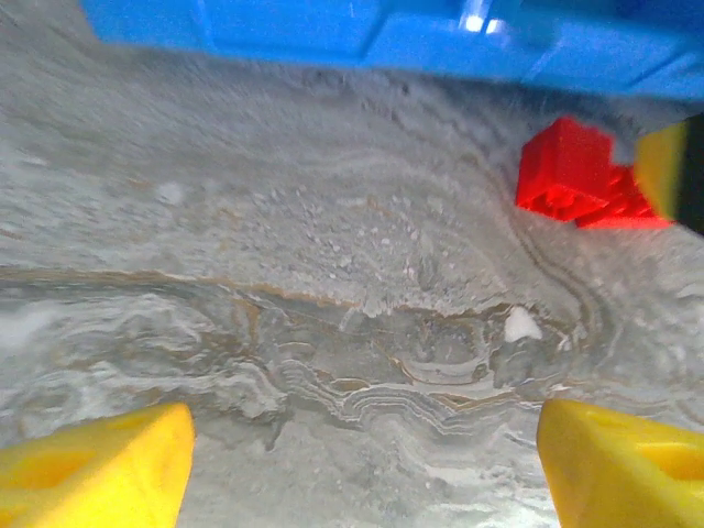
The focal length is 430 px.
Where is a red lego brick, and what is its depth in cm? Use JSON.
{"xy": [565, 162], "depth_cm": 20.7}
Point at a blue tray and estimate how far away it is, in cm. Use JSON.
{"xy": [597, 46], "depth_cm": 20.1}
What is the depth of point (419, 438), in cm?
19.5
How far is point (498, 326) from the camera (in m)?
0.217
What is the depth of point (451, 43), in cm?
18.7
